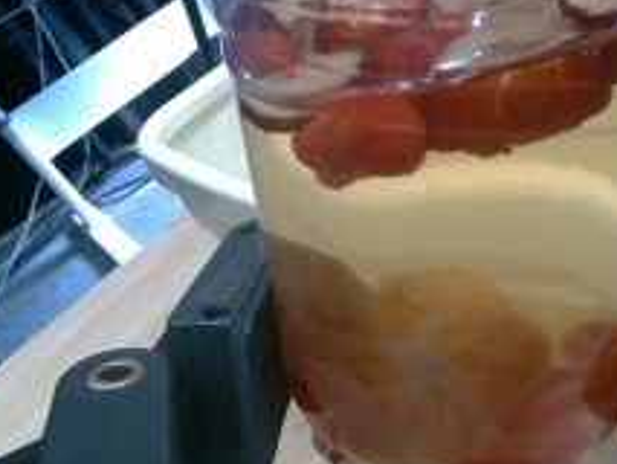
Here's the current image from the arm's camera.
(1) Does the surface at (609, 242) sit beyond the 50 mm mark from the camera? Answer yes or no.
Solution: yes
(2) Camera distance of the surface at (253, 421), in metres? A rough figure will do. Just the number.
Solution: 0.08
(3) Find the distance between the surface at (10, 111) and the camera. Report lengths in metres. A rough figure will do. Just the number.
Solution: 1.83
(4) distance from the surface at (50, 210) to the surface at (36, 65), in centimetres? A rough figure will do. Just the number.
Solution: 46
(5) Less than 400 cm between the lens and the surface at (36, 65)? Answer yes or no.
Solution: yes
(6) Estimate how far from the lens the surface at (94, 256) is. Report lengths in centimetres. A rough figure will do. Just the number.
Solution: 187
